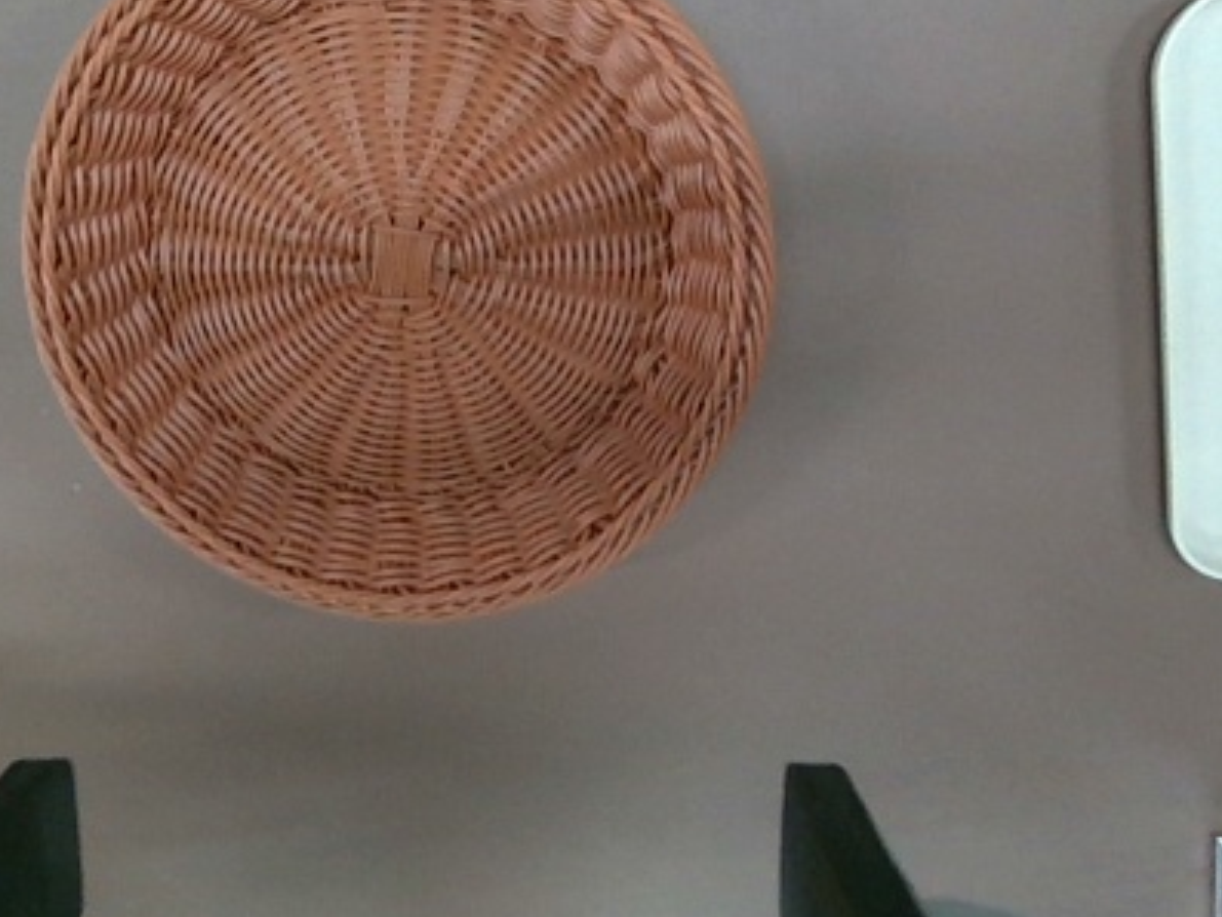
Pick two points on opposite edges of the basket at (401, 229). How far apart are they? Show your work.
True span ≈ 28.6 cm
Edge pixels: (26, 249), (771, 249)
Span in pixels = 771 - 26 = 745 px
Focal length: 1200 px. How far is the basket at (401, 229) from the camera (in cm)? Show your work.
Depth = focal length * true span / span in pixels = 1200 * 28.6 / 745 = 46.1 cm
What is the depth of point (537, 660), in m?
0.575
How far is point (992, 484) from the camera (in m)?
0.541
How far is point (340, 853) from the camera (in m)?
0.615
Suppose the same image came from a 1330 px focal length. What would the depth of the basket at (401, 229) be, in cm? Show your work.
Depth = focal length * true span / span in pixels = 1330 * 28.6 / 745 = 51.1 cm
